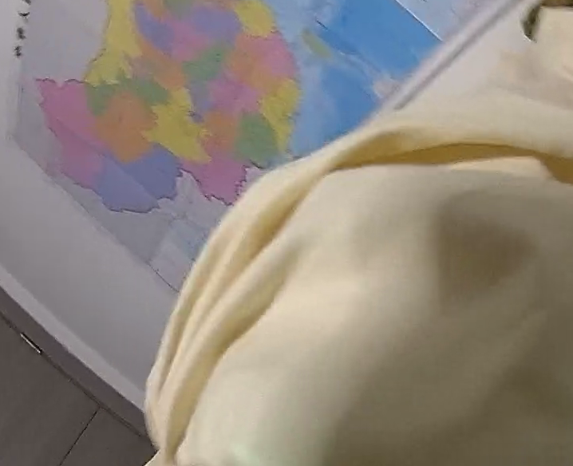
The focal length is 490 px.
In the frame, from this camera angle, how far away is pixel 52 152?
95.0 cm

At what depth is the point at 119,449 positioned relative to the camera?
1.53 m

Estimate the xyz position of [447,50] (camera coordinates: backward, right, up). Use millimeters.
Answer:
(-486, 163, 202)

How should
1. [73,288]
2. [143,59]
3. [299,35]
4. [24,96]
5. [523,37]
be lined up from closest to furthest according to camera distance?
[523,37]
[299,35]
[143,59]
[24,96]
[73,288]

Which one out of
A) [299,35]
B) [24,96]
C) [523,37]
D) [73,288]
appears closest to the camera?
[523,37]

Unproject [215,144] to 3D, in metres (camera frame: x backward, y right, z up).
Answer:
(-0.724, -0.108, 0.133)

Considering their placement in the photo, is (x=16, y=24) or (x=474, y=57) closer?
(x=474, y=57)

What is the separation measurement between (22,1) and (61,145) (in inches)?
12.20

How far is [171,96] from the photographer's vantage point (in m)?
0.70

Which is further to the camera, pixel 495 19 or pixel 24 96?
pixel 24 96

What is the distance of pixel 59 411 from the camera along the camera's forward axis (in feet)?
4.91

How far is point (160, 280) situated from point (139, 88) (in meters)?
0.46

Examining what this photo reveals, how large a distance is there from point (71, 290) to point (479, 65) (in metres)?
1.24

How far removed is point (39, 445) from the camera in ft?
4.64

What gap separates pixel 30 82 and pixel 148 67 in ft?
1.11

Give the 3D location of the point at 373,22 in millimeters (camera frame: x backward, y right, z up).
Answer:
(-501, 85, 233)

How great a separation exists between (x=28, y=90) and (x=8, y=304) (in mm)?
979

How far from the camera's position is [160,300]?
1.11 metres

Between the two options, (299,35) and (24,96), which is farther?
(24,96)

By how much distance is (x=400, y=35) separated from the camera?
49.6 centimetres

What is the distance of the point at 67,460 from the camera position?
1439 millimetres

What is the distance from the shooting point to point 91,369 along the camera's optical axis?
1.59 metres

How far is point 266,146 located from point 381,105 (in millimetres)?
185
